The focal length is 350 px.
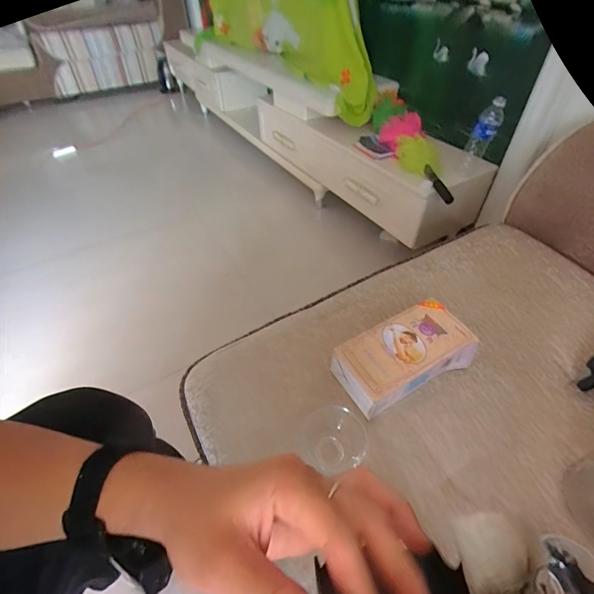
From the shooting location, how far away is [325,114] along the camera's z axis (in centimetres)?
129.2

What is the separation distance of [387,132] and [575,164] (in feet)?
2.04

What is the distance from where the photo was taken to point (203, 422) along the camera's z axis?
484mm

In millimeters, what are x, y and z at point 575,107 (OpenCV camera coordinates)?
(705, -481, 875)

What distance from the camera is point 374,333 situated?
0.50m

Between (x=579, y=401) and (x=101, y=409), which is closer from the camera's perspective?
(x=101, y=409)

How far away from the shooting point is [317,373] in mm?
523

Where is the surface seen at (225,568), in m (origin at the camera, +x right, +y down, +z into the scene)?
(-0.036, 0.136, 0.173)

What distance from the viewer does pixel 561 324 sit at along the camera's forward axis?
59.4cm

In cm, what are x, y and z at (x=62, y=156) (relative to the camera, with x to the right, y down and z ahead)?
(-127.6, -76.2, 187.5)

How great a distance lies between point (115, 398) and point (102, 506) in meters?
0.21

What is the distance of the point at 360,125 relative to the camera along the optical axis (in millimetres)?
1260

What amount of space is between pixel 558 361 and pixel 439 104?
0.98 meters

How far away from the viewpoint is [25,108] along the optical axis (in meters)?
1.97

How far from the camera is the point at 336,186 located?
1.38 m

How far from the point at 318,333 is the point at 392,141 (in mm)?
840

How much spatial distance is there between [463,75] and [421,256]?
0.74 metres

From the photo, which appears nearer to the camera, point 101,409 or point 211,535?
point 211,535

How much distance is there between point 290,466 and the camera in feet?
0.66

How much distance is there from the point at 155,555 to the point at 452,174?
1135 millimetres

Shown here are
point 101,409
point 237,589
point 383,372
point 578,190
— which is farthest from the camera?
point 578,190

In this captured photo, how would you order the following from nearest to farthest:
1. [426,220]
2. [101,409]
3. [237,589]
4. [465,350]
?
1. [237,589]
2. [101,409]
3. [465,350]
4. [426,220]

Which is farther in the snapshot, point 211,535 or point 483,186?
point 483,186
